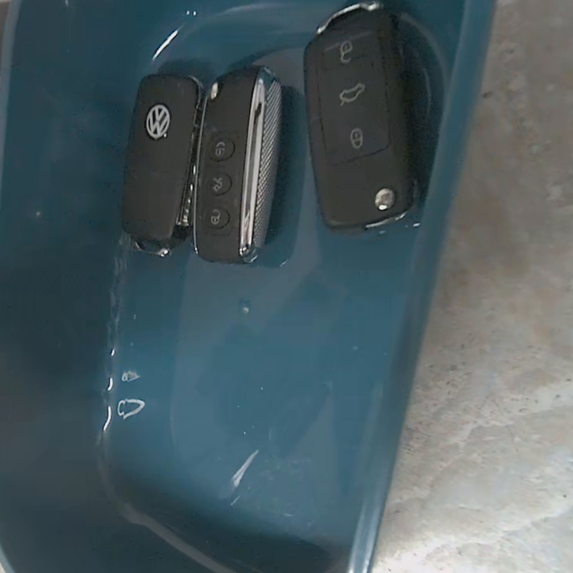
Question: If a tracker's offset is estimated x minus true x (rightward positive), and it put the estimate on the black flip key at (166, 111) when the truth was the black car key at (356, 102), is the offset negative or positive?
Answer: negative

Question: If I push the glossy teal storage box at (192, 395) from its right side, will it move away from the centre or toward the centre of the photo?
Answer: away from the centre

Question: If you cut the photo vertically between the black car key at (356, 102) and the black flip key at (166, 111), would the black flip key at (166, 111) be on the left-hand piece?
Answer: yes

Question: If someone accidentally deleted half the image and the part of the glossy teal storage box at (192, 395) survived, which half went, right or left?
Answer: right

